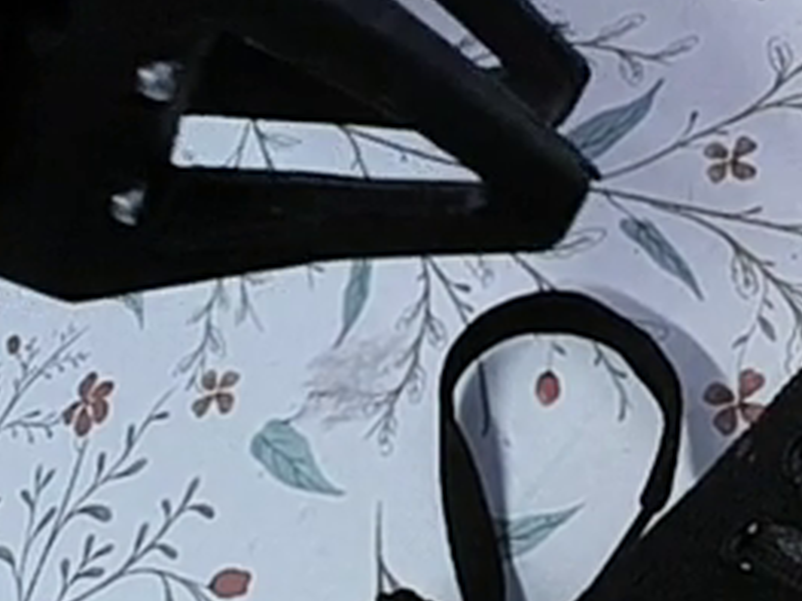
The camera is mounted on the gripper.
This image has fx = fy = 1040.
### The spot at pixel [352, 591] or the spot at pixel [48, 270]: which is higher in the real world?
spot at pixel [48, 270]

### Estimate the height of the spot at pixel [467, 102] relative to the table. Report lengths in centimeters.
10

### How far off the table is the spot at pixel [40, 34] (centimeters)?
13

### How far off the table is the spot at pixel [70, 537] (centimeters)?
0

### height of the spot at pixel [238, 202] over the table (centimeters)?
9

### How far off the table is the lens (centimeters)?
18

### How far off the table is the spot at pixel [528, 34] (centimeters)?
8

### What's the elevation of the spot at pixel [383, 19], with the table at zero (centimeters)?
11

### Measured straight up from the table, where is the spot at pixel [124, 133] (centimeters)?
11

